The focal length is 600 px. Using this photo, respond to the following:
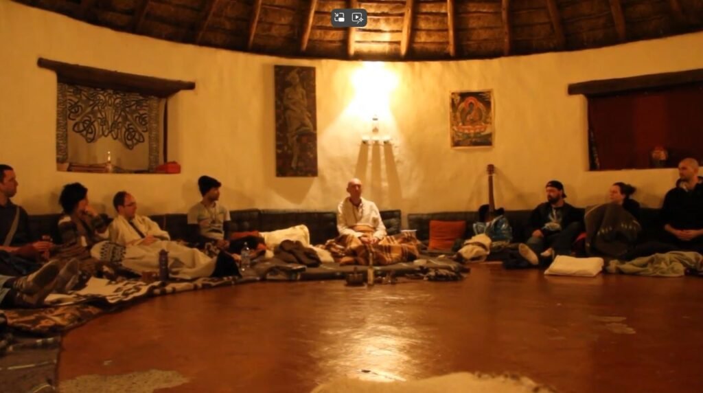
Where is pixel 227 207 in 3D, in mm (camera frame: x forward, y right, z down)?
(6863, -1419, 130)

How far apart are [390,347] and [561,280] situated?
2.71 metres

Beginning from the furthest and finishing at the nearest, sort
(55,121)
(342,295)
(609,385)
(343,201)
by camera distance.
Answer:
(343,201)
(55,121)
(342,295)
(609,385)

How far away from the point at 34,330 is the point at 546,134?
20.0 feet

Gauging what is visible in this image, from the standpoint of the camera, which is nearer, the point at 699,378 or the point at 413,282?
the point at 699,378

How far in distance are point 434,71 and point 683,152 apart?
9.97 ft

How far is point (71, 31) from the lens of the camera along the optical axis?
581 centimetres

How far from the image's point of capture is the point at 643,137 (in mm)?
6902

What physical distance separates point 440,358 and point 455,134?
533 cm

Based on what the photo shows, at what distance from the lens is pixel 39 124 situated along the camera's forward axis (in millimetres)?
5516

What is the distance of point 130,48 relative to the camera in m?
6.32

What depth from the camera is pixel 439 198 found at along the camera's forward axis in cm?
773

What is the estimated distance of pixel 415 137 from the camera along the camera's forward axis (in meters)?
7.75

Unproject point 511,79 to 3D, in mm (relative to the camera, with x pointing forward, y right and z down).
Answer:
(7559, 2013, -1476)

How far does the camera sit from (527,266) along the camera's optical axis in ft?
19.6

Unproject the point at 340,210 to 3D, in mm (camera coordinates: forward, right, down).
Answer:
(6711, -127, 158)

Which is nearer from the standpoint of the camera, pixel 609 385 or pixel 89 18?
pixel 609 385

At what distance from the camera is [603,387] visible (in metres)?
2.24

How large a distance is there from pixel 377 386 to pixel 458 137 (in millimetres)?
5842

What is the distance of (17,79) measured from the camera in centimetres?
537

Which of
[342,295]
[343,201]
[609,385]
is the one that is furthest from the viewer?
[343,201]

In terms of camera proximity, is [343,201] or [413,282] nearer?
[413,282]

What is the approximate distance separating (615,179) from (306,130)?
3664 millimetres
